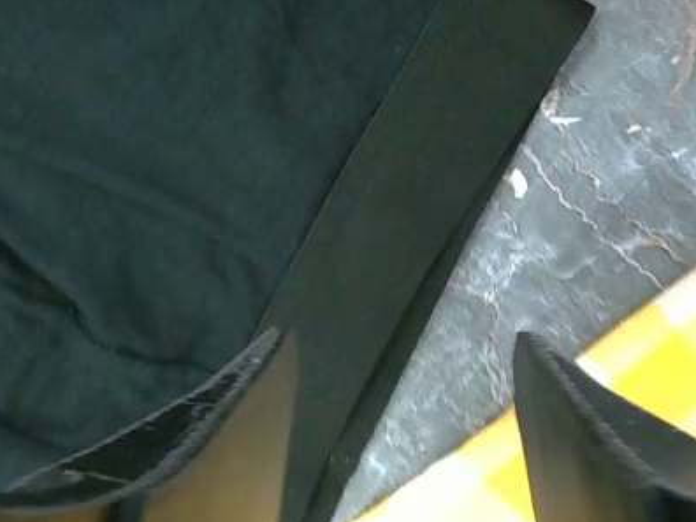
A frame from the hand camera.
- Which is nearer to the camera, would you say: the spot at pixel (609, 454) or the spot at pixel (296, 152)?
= spot at pixel (609, 454)
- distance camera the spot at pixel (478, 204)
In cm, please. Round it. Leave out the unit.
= 21
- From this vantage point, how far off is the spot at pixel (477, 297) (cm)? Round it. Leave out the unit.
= 21
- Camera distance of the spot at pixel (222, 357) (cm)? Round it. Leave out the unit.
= 23
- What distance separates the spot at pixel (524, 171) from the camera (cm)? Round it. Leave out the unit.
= 20
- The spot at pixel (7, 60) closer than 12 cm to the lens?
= no
